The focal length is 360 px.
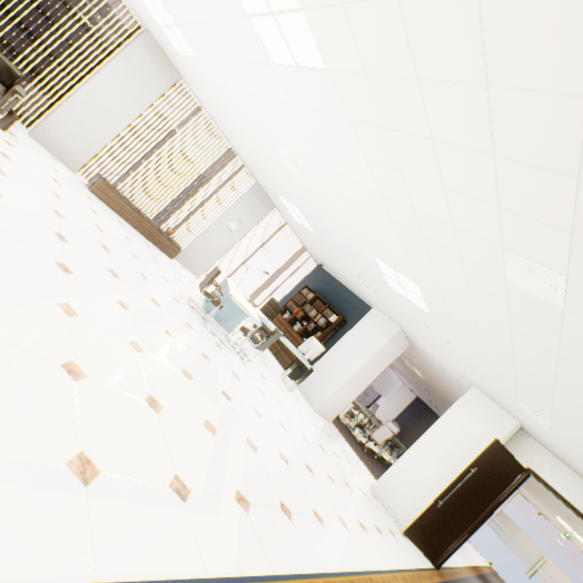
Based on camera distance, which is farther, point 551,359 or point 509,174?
point 551,359

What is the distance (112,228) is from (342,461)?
621 centimetres

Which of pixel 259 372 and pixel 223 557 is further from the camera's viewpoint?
pixel 259 372

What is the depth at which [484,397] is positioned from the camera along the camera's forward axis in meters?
7.52

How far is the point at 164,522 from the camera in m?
2.08

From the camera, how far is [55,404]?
2.03 m

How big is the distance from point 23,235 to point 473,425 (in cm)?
803

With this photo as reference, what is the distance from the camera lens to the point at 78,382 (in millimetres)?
2343

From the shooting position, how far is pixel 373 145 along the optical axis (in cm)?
338

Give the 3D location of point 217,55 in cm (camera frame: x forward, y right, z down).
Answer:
(468, -102, -326)

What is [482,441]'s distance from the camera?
7.17 meters

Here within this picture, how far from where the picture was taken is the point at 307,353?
8296 mm

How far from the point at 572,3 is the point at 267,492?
3.92 meters

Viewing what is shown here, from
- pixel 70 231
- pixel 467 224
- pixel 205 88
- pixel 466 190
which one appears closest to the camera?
pixel 466 190

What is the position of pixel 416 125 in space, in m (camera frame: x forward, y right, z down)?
(2.67, 0.95, -1.27)

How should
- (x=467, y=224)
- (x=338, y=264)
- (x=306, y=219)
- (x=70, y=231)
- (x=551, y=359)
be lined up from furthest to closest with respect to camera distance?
1. (x=338, y=264)
2. (x=306, y=219)
3. (x=70, y=231)
4. (x=551, y=359)
5. (x=467, y=224)

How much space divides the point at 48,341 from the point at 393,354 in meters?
8.53

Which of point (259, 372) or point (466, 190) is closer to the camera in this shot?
point (466, 190)

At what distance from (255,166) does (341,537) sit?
7.08m

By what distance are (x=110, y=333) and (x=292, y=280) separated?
940cm

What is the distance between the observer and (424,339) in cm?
810

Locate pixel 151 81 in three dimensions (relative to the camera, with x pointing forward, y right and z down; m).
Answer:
(6.89, -2.84, -4.27)

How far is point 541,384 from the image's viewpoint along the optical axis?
4.75 meters
